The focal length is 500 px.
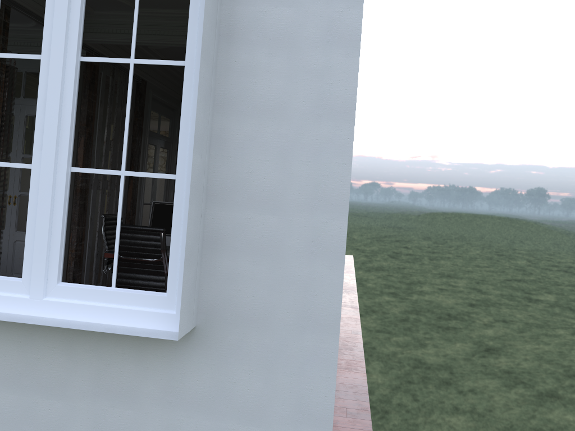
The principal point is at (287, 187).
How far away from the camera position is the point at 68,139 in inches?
95.3

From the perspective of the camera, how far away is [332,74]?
2396 mm

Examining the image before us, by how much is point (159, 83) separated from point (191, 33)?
4.90m

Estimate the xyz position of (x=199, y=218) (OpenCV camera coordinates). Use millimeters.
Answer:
(-418, 147, 2367)

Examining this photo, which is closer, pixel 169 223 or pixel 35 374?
pixel 35 374

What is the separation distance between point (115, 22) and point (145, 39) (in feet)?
1.10

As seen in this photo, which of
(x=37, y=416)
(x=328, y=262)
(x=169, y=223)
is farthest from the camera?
(x=169, y=223)

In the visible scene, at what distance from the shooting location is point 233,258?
7.96ft

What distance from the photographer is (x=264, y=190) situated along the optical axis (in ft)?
7.94

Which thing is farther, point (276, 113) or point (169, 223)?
point (169, 223)

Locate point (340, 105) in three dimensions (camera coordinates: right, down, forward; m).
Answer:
(0.25, -0.39, 2.39)

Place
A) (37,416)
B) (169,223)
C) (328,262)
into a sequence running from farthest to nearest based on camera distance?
(169,223), (37,416), (328,262)

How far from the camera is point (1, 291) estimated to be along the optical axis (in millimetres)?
2436

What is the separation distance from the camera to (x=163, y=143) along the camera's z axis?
765 cm

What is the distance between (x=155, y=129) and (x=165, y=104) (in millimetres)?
451

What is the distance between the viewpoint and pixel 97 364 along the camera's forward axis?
249cm

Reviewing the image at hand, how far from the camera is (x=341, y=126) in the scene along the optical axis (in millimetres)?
2384

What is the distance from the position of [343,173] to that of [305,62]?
0.57m

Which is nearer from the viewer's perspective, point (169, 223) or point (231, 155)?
point (231, 155)

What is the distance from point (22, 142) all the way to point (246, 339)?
178 inches

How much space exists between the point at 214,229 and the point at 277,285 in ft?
1.35

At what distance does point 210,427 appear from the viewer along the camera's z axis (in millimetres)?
2415

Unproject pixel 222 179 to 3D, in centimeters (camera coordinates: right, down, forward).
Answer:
(-32, -4, 245)
